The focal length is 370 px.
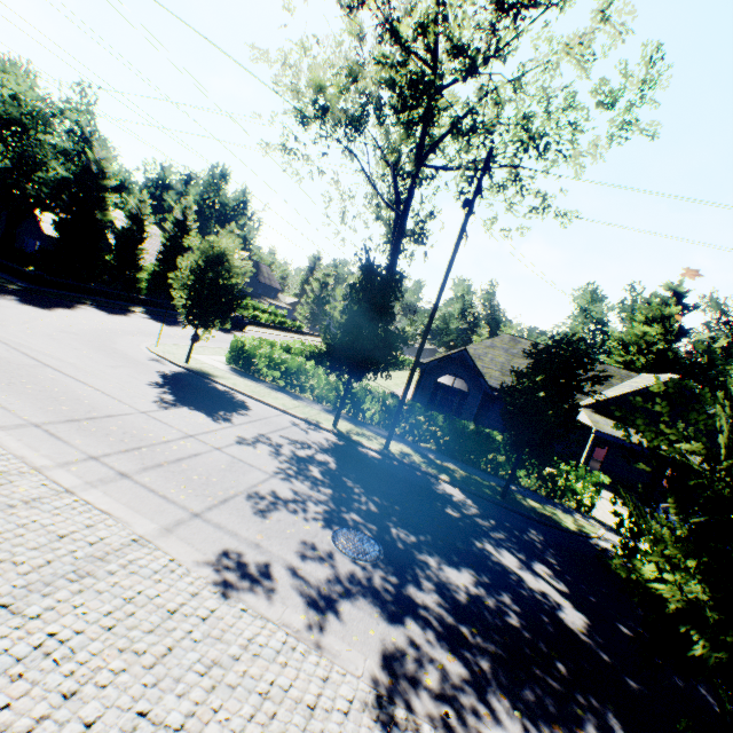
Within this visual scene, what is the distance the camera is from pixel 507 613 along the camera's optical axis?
23.5ft

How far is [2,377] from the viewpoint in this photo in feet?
32.4

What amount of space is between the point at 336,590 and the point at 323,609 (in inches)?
20.6

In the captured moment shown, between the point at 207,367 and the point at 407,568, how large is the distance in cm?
1442

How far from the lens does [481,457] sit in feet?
53.1

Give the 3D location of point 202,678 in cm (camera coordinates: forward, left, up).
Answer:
(412, 185, -351)

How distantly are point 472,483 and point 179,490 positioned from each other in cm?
1042

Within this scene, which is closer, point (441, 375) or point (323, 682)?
point (323, 682)

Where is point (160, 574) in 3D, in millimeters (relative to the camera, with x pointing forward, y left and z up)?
(5320, 2984, -3018)

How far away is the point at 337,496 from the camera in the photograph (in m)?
9.56

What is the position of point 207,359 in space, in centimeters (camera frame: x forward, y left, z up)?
(2002, 866, 41)

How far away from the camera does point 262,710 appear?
158 inches

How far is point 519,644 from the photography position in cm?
644

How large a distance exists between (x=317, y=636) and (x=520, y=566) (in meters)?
6.15

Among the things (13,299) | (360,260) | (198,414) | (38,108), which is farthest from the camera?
(38,108)

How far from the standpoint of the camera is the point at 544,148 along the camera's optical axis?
14.0 meters

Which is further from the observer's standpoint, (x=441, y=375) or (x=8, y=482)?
(x=441, y=375)

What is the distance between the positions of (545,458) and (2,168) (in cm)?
3833

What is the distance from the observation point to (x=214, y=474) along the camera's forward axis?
8.59 metres

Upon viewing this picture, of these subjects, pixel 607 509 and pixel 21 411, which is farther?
pixel 607 509

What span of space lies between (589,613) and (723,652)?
6.34 metres

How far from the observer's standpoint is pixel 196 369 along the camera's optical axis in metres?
17.1

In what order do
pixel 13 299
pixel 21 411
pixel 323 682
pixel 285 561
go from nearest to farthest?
pixel 323 682 < pixel 285 561 < pixel 21 411 < pixel 13 299
